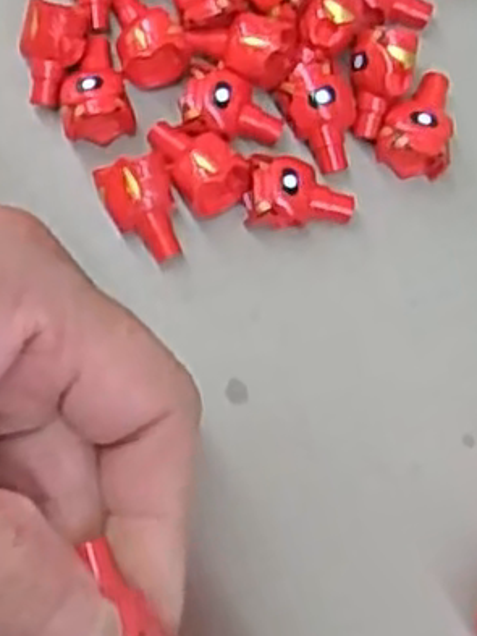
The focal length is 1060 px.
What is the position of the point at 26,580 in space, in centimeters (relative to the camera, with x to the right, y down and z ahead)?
(-3.4, 4.2, 17.4)

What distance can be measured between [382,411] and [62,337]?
0.295 ft

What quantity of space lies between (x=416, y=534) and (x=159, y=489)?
72mm

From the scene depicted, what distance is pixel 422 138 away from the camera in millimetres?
246

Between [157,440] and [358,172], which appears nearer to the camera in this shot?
[157,440]

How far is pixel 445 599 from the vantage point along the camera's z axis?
0.24 m

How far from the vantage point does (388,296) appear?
0.827 ft

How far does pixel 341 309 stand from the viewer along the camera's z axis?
0.25m

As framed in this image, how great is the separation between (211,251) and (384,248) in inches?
1.62

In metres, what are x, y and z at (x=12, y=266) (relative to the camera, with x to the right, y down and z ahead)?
(-0.039, -0.009, 0.181)

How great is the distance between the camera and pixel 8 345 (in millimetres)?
182

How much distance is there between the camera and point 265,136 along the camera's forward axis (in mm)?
253

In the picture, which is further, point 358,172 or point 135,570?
point 358,172

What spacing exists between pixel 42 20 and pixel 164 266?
0.07 m

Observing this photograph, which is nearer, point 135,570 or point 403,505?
point 135,570

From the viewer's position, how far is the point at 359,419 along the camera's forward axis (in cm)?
24.5

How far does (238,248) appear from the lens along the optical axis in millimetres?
254

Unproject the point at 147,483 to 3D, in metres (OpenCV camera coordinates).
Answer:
(-0.017, 0.030, 0.196)

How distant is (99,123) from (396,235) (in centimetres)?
7.6

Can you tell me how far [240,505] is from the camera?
0.789 ft

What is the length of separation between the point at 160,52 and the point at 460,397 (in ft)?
0.35
